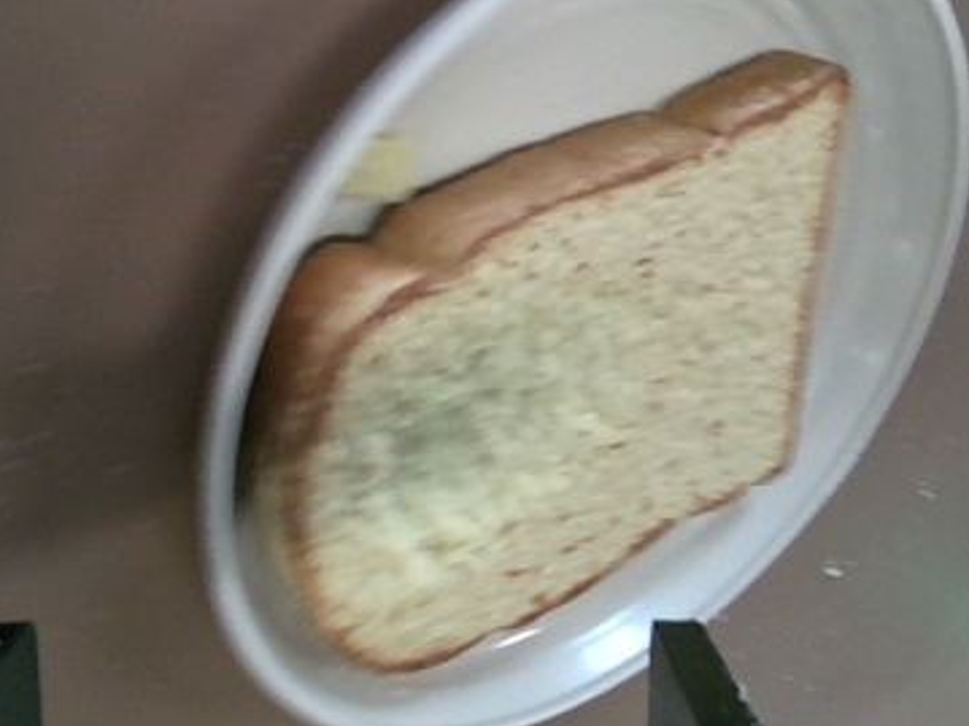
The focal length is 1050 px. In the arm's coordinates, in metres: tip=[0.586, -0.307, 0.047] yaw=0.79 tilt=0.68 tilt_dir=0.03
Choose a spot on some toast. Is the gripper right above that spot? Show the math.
Toast: at (581, 357)
Going straight down, the gripper lands at: (261, 511)
Gap right in the picture ≈ 0.075 m
Gap up in the picture ≈ 0.004 m
Picture right, in the arm's axes = (cos(yaw), sin(yaw)) = (cos(0.79), sin(0.79)) = (0.704, 0.710)
Picture up, in the arm's axes = (-sin(yaw), cos(yaw)) = (-0.710, 0.704)
Move = gap right × picture right + gap up × picture up = 0.075 × (0.704, 0.710) + 0.004 × (-0.710, 0.704) = (0.050, 0.056) m
New position = tip + move = (0.586, -0.307) + (0.050, 0.056) = (0.636, -0.251) m
Distance to move = √(0.050² + 0.056²) = 0.075 m
Lined up (within 0.02 m)? 0.075 ≥ 0.02, so no
